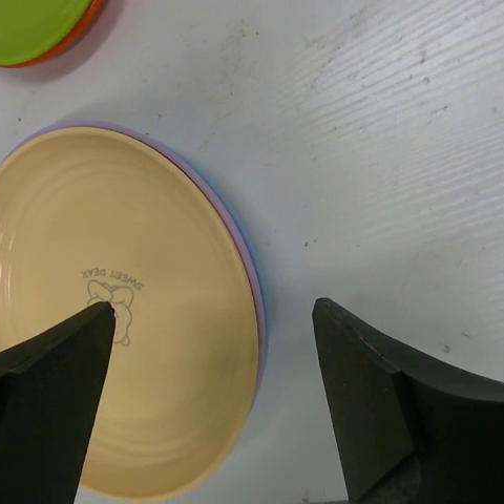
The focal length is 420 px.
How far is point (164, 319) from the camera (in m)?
0.22
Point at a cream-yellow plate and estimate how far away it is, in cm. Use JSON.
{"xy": [86, 219], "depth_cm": 23.1}
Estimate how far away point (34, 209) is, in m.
0.24
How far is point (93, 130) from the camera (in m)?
0.20
